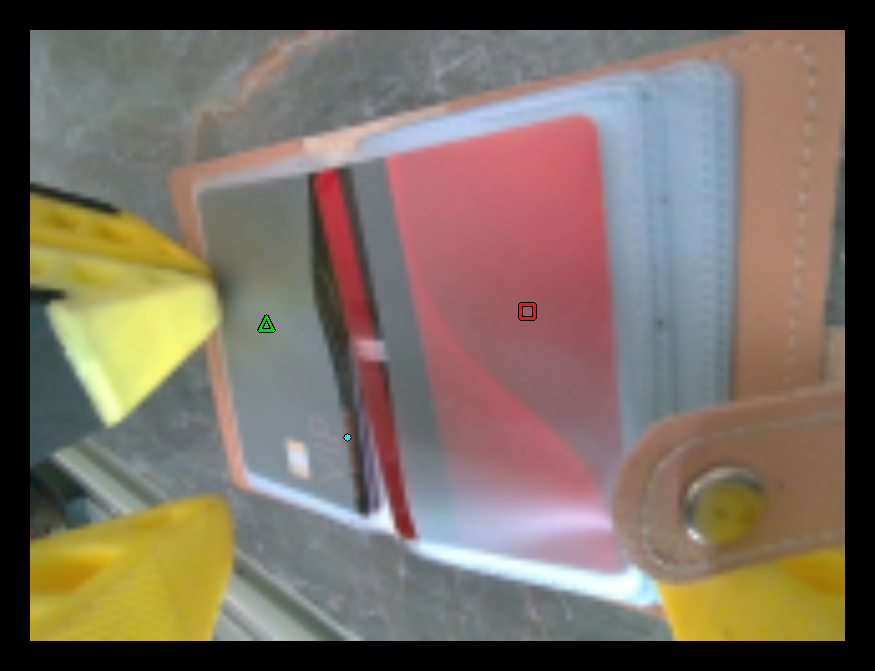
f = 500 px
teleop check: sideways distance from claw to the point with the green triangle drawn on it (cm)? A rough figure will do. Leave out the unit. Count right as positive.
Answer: -5
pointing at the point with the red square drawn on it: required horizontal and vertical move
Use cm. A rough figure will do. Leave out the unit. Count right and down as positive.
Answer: 1, -4
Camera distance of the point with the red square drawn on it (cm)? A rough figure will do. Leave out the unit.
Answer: 9
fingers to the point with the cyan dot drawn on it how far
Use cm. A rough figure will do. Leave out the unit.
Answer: 4
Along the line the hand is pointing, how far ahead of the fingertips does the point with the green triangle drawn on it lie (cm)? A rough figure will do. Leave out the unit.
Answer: 5
